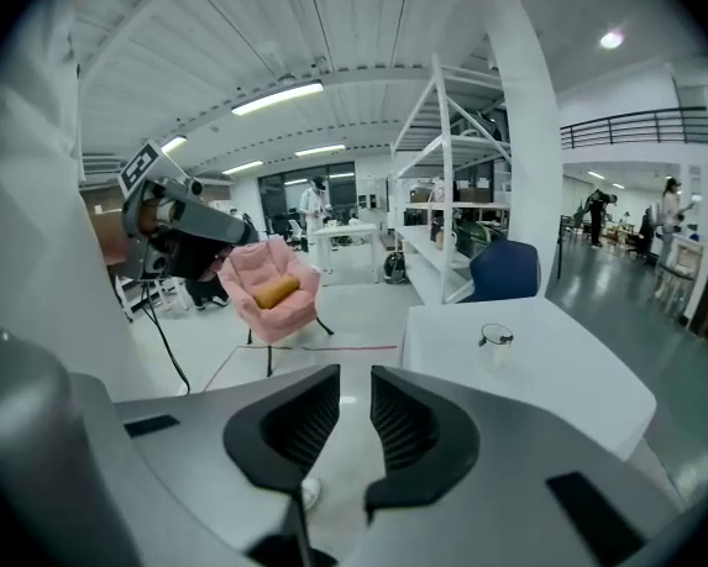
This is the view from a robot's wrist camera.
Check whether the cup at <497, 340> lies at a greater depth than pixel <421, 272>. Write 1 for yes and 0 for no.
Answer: 0
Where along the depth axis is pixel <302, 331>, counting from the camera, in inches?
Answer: Close to 72.1 inches.
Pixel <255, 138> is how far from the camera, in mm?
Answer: I'd say 3606 millimetres.
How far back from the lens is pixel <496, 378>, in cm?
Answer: Maybe 36.4 centimetres.
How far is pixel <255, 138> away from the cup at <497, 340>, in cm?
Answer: About 566.2 centimetres, straight-line.
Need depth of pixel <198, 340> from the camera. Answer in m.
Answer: It's roughly 1.730 metres from the lens.
